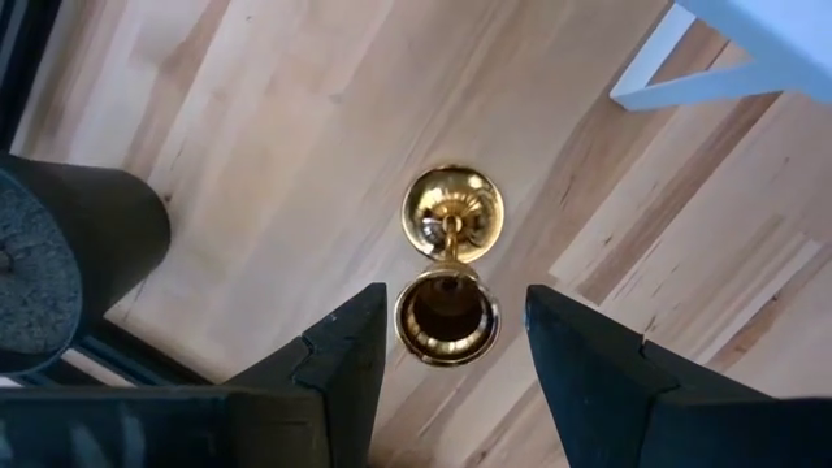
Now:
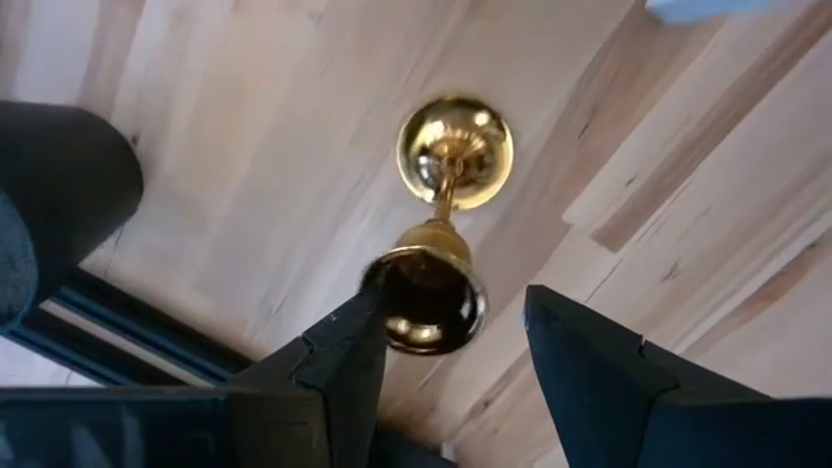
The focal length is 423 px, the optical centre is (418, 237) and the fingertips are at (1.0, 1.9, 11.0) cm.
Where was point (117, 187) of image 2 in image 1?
[150, 240]
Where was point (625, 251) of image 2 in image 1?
[608, 303]
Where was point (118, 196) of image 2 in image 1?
[152, 247]
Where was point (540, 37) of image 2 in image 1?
[525, 118]
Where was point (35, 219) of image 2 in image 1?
[87, 264]
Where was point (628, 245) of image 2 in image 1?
[609, 297]
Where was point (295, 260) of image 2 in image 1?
[306, 309]
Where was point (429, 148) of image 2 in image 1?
[431, 210]
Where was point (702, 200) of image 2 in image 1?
[672, 258]
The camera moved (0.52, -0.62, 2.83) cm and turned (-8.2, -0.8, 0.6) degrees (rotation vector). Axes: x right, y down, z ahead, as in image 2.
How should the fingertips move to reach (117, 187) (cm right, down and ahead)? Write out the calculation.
Match in image 1: (150, 240)
Lens distortion: small
With the camera's turn undone = (150, 240) rotated by (8.2, 0.8, -0.6) degrees = (156, 182)
Parallax in x = 156 − 117 = 39 px
Pixels from centre = 156 − 418 = -262 px
Depth = (focal length × move right − pixels from centre × move ahead) / parallax = (423 × 0.52 − (-262) × 2.83) / 39 = (219.96 − (-741.46)) / 39 = 961.42 / 39 = 24.7 cm
Right of the camera ≈ -17.9 cm
Down from the camera ≈ -2.9 cm
Offset = (right, down, depth) − fingertips = (-17.9, -2.9, 24.7) − (1.0, 1.9, 11.0) = (-18.9, -4.8, 13.7) cm
If I closed now, would that point be between the fingertips? no
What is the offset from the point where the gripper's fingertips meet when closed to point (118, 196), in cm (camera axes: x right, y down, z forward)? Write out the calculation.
Match in image 1: (152, 247)
Lens distortion: small
With the camera's turn undone = (152, 247) rotated by (8.2, 0.8, -0.6) degrees = (158, 189)
Parallax in x = 158 − 118 = 40 px
Pixels from centre = 158 − 418 = -260 px
Depth = (focal length × move right − pixels from centre × move ahead) / parallax = (423 × 0.52 − (-260) × 2.83) / 40 = (219.96 − (-735.8)) / 40 = 955.76 / 40 = 23.9 cm
Right of the camera ≈ -17.2 cm
Down from the camera ≈ -2.3 cm
Offset = (right, down, depth) − fingertips = (-17.2, -2.3, 23.9) − (1.0, 1.9, 11.0) = (-18.2, -4.2, 12.9) cm
If I closed now, would that point be between the fingertips? no
